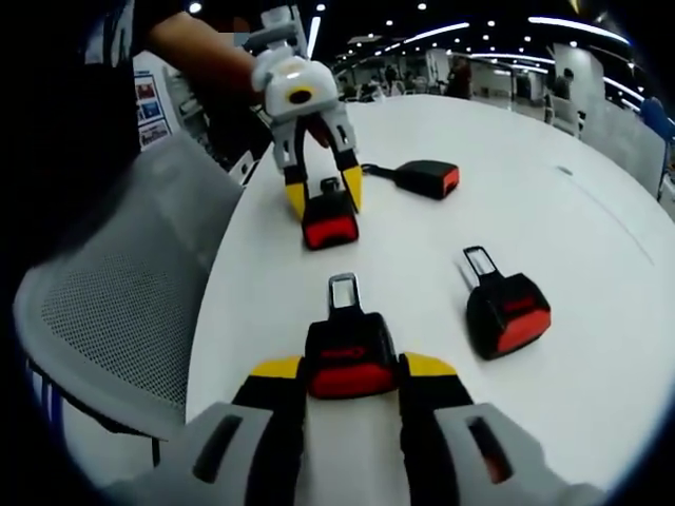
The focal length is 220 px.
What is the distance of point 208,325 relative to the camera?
173 mm

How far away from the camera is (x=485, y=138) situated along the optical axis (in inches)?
15.00

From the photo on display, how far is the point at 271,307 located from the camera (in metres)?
0.174

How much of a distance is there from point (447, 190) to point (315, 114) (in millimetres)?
175

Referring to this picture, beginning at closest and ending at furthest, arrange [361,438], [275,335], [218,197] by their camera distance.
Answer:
[361,438] → [275,335] → [218,197]

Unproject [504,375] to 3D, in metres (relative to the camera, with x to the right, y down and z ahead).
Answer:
(0.097, 0.071, 0.095)

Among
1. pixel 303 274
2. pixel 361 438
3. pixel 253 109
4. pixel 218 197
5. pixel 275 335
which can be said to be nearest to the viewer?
pixel 361 438

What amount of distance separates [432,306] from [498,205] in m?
0.160

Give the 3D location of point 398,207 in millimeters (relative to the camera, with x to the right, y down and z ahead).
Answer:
(59, -58, 237)

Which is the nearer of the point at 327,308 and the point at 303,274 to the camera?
the point at 327,308

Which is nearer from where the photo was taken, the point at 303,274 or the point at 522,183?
the point at 303,274

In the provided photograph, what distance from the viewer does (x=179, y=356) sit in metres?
0.158

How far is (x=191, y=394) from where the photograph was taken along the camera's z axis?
0.123 m

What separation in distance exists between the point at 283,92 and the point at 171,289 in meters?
0.242

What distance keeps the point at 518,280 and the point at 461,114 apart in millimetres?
808

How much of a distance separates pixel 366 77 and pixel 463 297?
21.767 feet

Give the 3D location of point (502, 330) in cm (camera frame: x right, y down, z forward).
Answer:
(8.5, 3.8, 9.4)

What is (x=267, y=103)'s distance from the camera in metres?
0.177

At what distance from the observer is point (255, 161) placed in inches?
35.50

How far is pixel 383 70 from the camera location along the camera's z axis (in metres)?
4.201

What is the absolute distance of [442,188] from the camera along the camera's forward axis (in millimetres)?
218

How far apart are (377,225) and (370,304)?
0.093 meters

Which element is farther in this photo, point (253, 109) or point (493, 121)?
point (253, 109)
